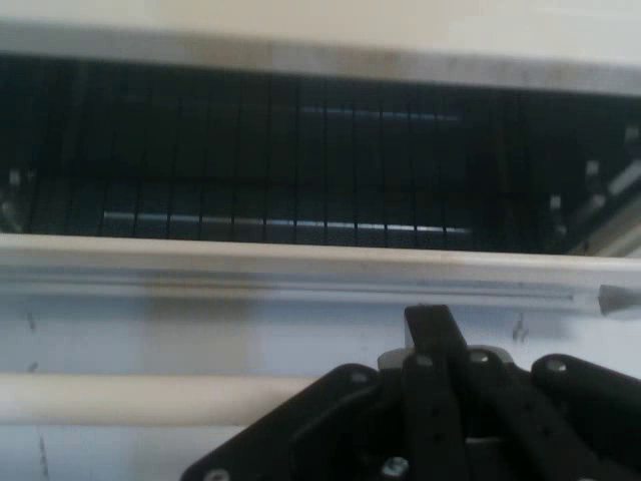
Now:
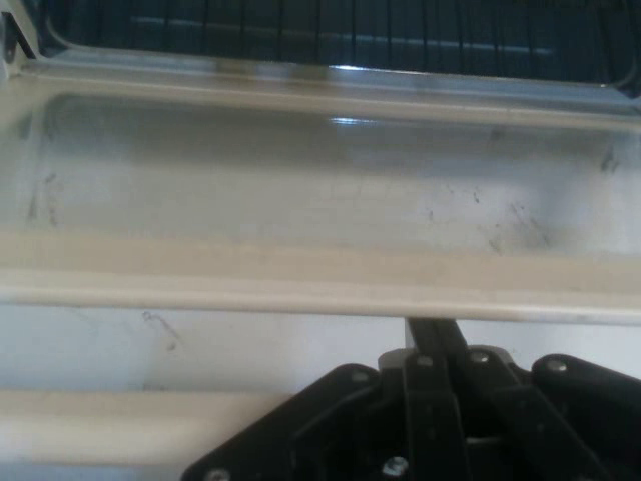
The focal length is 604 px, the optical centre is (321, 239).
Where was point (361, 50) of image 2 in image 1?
[301, 233]
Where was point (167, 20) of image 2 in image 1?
[136, 214]
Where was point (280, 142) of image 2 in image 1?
[232, 320]
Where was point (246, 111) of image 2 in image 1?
[203, 293]
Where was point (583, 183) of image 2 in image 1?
hidden
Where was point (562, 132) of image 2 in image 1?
[471, 303]
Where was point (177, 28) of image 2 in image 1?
[144, 221]
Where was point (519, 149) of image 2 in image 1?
hidden
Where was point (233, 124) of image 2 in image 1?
[192, 305]
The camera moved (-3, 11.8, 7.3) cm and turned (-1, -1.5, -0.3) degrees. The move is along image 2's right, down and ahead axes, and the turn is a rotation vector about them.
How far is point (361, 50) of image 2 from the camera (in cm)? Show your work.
Match in image 1: (301, 233)
Lens distortion: small
With the camera's turn undone = (301, 233) rotated by (1, 1.5, 0.3) degrees = (317, 222)
Parallax in y = 222 − 50 = 172 px
Pixels from centre = 222 − 239 = -17 px
Depth = (focal length × move down − pixels from centre × move ahead) / parallax = (604 × 11.8 − (-17) × 7.3) / 172 = (7127.2 − (-124.1)) / 172 = 7251.3 / 172 = 42.2 cm
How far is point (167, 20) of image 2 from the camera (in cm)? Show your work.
Match in image 1: (136, 214)
Lens distortion: small
With the camera's turn undone = (136, 214) rotated by (1, 1.5, 0.3) degrees = (153, 203)
Parallax in y = 203 − 20 = 183 px
Pixels from centre = 203 − 239 = -36 px
Depth = (focal length × move down − pixels from centre × move ahead) / parallax = (604 × 11.8 − (-36) × 7.3) / 183 = (7127.2 − (-262.8)) / 183 = 7390 / 183 = 40.4 cm
